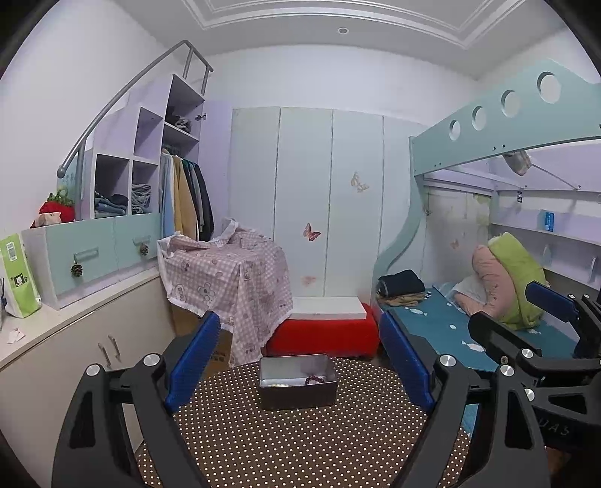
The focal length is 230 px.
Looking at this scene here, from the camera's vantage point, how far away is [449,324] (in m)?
1.173

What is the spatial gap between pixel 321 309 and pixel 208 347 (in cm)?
152.3

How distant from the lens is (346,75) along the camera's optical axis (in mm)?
1489

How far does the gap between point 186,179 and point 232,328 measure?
96.5 centimetres

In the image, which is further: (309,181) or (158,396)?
(309,181)

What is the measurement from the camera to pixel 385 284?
60.40 inches

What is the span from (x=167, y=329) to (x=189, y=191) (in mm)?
833

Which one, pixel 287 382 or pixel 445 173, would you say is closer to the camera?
pixel 287 382

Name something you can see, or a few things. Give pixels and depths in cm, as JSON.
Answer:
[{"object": "dotted cloth-covered table", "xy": [301, 443], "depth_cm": 29.0}, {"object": "matt metal tin", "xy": [296, 390], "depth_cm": 36.3}]

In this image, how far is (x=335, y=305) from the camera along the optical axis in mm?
1656

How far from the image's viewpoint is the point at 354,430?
31.3 centimetres

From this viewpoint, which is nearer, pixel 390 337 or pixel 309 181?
pixel 390 337

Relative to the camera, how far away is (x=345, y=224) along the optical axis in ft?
5.627

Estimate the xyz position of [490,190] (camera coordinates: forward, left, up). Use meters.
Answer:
(1.554, -1.732, 0.556)

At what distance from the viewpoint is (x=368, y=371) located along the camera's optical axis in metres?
0.484

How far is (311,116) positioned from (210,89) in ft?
3.015

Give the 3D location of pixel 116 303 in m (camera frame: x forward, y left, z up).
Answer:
(0.687, 0.735, -0.208)

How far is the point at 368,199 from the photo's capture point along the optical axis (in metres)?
1.671
